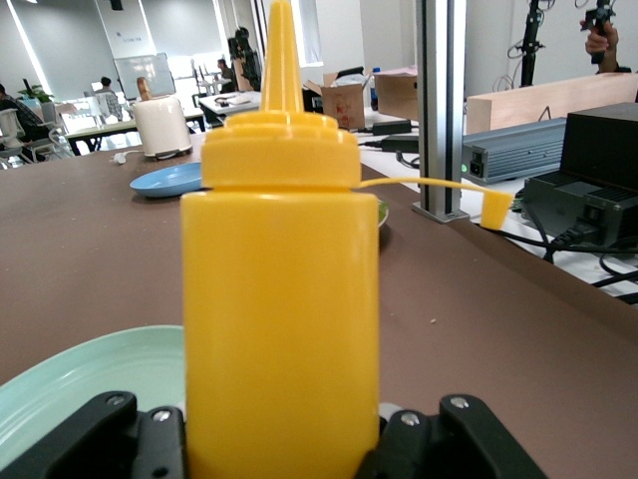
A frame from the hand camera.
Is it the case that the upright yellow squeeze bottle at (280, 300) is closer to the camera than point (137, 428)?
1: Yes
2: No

1

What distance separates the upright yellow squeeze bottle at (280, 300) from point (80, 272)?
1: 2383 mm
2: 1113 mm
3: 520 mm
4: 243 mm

3

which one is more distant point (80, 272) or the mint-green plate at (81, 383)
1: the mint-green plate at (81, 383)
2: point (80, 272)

2

